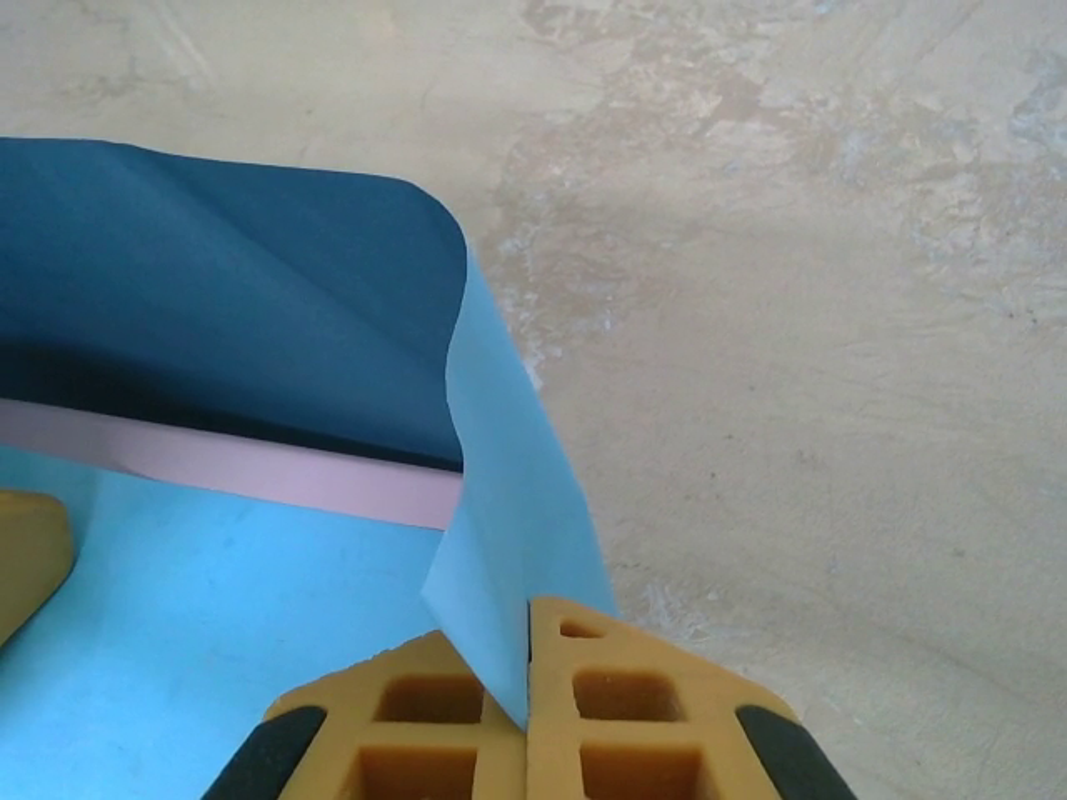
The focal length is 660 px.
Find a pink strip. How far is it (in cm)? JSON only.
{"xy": [264, 470], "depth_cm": 12.2}
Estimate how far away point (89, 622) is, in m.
0.11
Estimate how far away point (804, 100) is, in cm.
31.8
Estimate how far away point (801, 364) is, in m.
0.26
